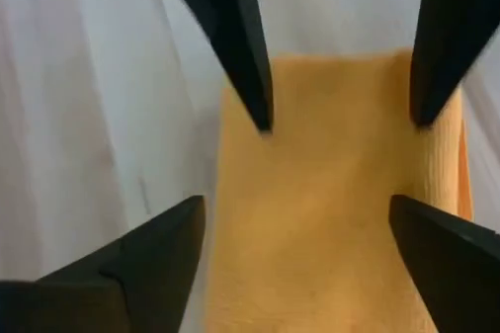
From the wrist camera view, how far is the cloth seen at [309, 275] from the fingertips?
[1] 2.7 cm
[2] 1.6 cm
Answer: [1]
